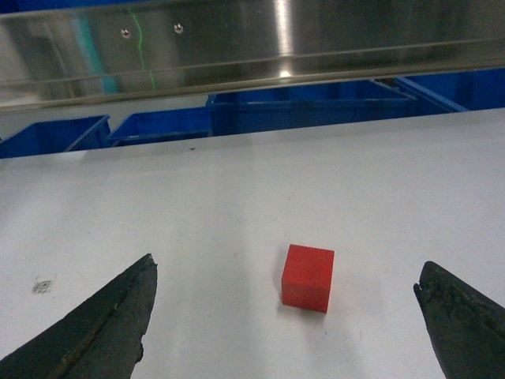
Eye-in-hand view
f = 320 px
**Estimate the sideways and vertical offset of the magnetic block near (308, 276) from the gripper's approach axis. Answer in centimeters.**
right: 2.6 centimeters / down: 9.5 centimeters

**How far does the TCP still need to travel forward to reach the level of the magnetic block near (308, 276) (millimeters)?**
approximately 93 millimeters

